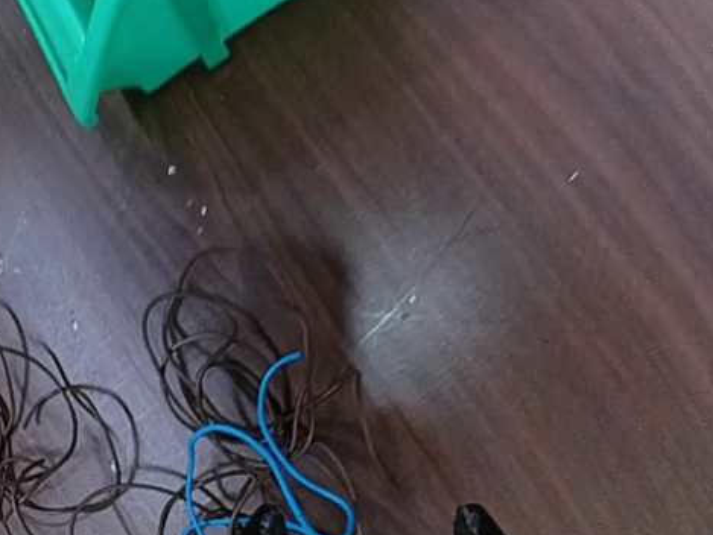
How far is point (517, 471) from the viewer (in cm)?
18.8

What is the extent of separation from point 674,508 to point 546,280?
0.127 meters

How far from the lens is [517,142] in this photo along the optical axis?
197 millimetres

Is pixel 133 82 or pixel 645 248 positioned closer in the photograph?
pixel 133 82

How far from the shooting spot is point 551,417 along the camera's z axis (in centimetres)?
19.0

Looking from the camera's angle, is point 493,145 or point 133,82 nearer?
point 133,82

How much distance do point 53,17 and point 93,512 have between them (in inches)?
7.91

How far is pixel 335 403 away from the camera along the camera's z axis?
0.621 ft

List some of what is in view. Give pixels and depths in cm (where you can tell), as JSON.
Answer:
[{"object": "brown table", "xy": [598, 199], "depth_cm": 19.6}, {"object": "blue cable", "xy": [280, 476]}]

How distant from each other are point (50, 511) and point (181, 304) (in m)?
0.116

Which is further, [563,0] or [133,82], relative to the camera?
[563,0]

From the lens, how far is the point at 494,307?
19.3 cm

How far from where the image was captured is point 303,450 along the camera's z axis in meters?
0.182

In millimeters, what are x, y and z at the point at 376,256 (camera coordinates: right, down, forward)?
(7, -4, 193)

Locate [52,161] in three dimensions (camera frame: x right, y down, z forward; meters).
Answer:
(-0.132, -0.045, 0.194)

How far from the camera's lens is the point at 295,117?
7.75 inches

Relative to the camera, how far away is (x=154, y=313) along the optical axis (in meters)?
0.190

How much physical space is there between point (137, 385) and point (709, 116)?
282 millimetres
